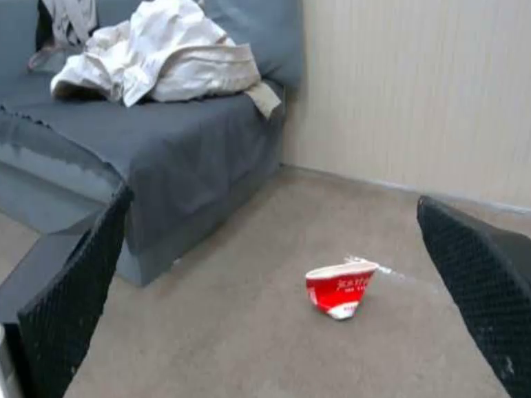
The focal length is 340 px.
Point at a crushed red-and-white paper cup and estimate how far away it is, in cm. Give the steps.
Pixel: (339, 288)
Endpoints: (316, 268), (363, 295)
Size in pixels = √((363 - 316)² + (295 - 268)²) = 54 px
Real size ≈ 11.2 cm
Distance from the camera = focal length × real size / size in pixels = 340 × 11.2 / 54 = 70.5 cm
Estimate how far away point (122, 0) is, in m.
1.358
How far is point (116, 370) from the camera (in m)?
0.654
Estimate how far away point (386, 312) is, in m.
0.737
